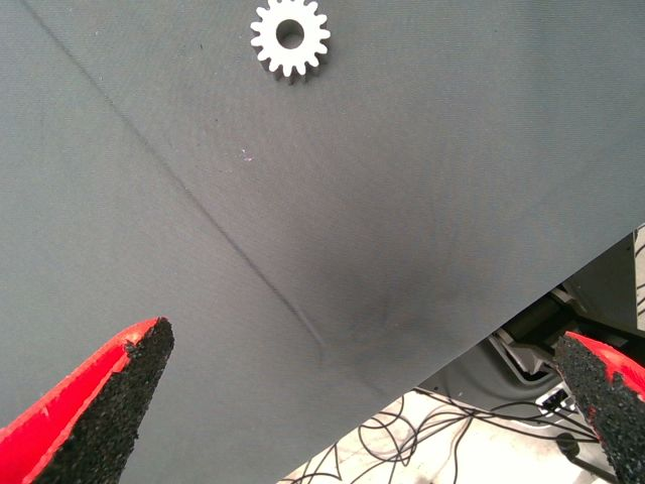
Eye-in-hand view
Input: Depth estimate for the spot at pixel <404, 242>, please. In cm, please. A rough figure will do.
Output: 25
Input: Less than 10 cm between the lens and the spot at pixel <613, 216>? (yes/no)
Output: no
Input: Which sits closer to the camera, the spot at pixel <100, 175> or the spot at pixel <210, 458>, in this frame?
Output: spot at pixel <100, 175>
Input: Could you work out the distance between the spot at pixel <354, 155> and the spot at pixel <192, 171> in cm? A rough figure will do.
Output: 10
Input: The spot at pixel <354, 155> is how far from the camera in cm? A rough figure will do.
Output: 24
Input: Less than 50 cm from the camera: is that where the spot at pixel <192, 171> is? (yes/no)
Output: yes
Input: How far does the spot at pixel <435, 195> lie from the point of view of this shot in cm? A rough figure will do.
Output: 25
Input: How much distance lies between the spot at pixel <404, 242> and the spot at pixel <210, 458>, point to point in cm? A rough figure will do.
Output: 20
